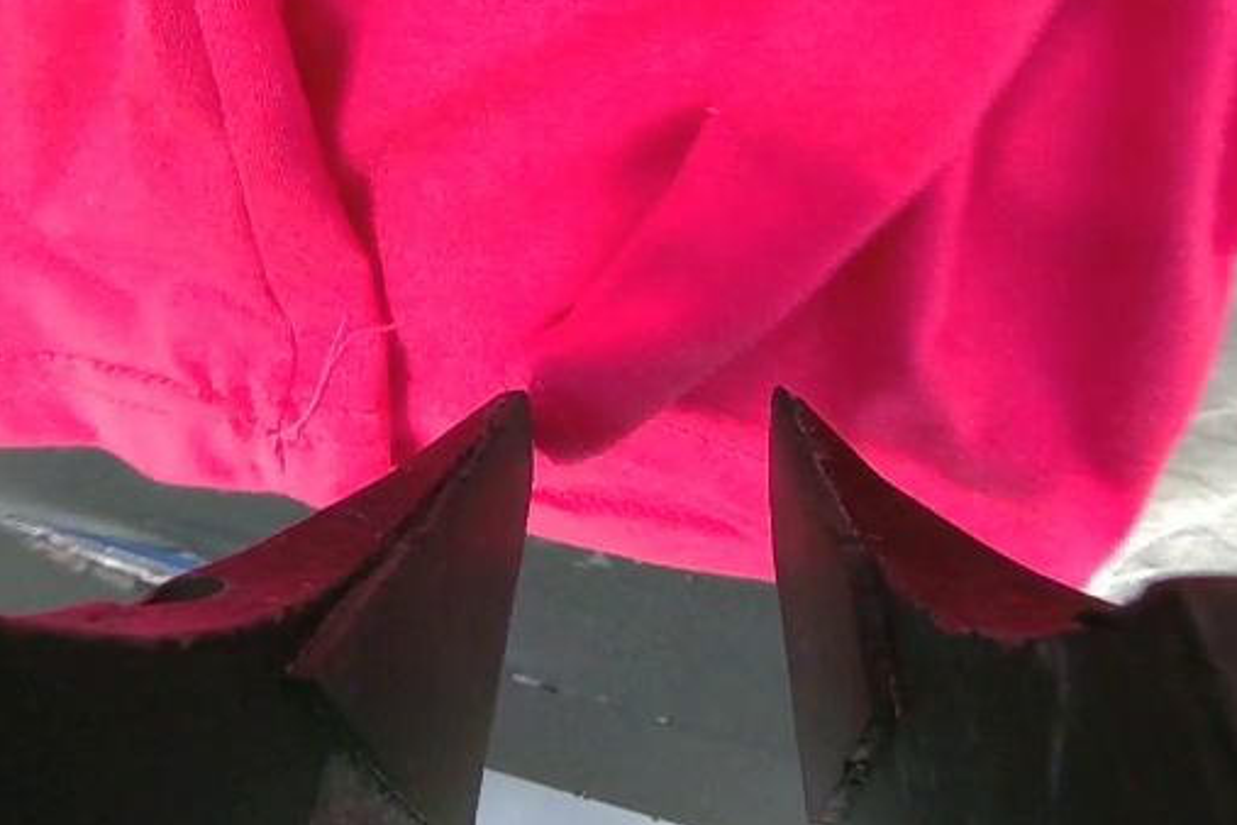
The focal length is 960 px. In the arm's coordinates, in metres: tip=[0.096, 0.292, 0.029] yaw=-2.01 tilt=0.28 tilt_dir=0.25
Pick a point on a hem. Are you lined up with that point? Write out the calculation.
Hem: pixel (657, 518)
Going straight down, the gripper lands at: (648, 406)
Gap right in the picture ≈ -0.001 m
Gap up in the picture ≈ -0.039 m
Picture right, in the arm's axes = (cos(yaw), sin(yaw)) = (cos(-2.01), sin(-2.01)) = (-0.425, -0.905)
Picture up, in the arm's axes = (-sin(yaw), cos(yaw)) = (0.905, -0.425)
Move = gap right × picture right + gap up × picture up = -0.001 × (-0.425, -0.905) + (-0.039) × (0.905, -0.425) = (-0.035, 0.017) m
New position = tip + move = (0.096, 0.292) + (-0.035, 0.017) = (0.061, 0.309) m
Length of the move = √((-0.035)² + 0.017²) = 0.039 m
Lined up (within 0.02 m)? 0.039 ≥ 0.02, so no
